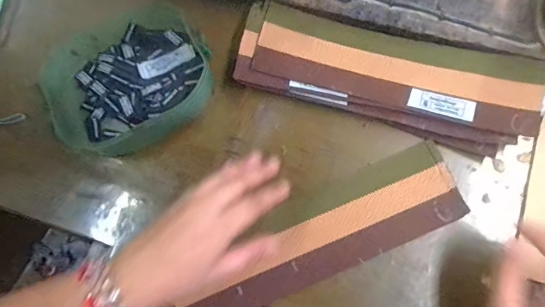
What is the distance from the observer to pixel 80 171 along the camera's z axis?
0.460m

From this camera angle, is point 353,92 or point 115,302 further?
point 353,92

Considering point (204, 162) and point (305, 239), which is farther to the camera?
point (204, 162)

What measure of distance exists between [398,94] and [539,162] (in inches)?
5.70

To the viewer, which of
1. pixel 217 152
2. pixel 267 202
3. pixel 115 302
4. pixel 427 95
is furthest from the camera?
pixel 217 152

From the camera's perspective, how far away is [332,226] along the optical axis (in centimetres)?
37.9

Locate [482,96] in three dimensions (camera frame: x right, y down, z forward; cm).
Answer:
(19.7, -5.3, 37.0)

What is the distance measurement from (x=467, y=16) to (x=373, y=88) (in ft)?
0.390

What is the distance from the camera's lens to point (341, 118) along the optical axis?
40.3 cm

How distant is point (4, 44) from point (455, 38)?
1.694 ft

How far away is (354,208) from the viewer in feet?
1.247

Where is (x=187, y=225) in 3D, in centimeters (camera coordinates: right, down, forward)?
(-6.4, 5.5, 31.2)

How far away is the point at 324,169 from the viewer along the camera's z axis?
0.404 metres

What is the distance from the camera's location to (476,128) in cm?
36.9

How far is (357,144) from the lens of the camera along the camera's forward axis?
1.317ft

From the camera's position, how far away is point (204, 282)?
330mm

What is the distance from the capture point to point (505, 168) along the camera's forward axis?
376 millimetres

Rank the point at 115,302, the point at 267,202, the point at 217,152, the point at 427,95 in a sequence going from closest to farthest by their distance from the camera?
the point at 115,302 < the point at 267,202 < the point at 427,95 < the point at 217,152

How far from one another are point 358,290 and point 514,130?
20.4 centimetres

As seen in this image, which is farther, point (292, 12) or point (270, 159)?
point (292, 12)

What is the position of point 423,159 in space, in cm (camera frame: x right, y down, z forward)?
(14.5, 0.6, 38.4)

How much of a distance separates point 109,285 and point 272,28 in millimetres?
275

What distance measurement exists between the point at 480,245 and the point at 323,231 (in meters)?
0.137
